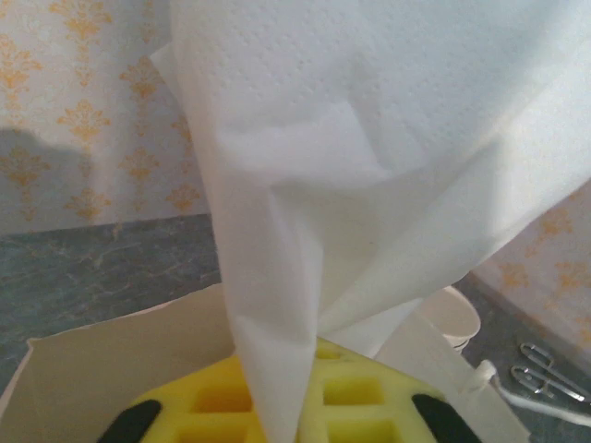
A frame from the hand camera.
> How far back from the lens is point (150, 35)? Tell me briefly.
17.7 in or so.
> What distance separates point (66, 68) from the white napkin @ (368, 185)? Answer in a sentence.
I'd say 19.0 in.
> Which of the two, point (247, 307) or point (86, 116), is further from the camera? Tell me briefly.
Point (86, 116).
